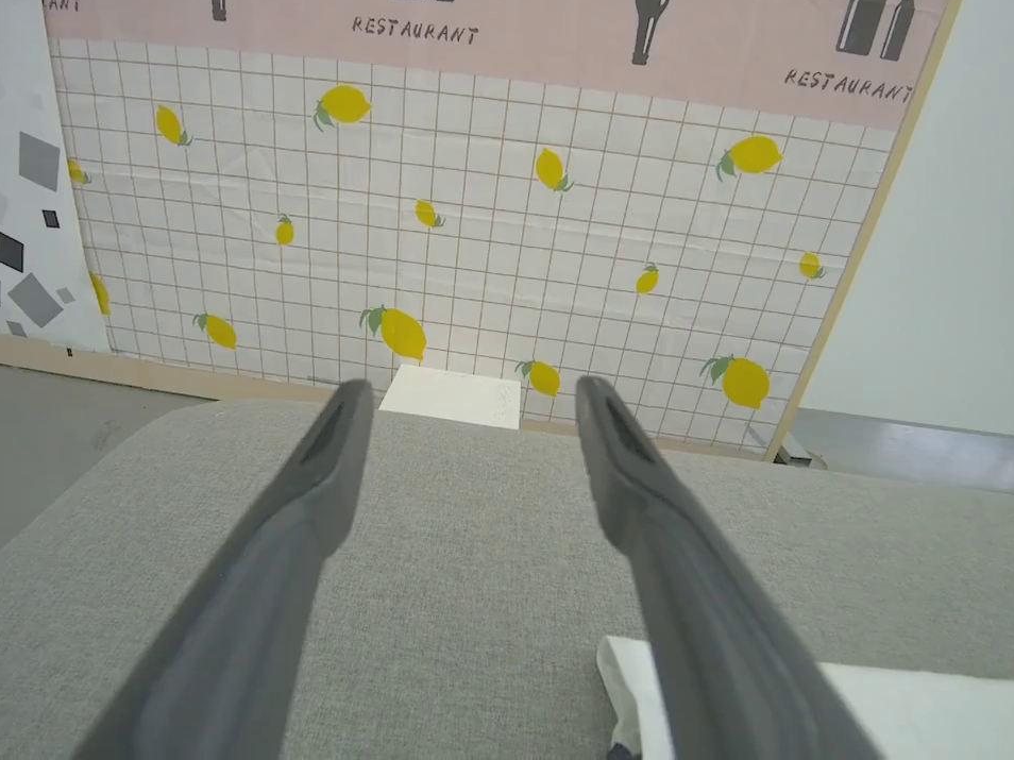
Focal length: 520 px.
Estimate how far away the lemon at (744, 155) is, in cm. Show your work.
Actual span ~ 8.3 cm
Edge pixels: (719, 160), (778, 150)
Apparent span = sqrt((778 - 719)**2 + (160 - 150)**2) = 60 px
Distance from the camera = focal length * actual span / apparent span = 520 * 8.3 / 60 = 71.9 cm
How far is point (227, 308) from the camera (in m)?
0.959
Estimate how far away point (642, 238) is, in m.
0.811
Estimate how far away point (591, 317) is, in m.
0.878
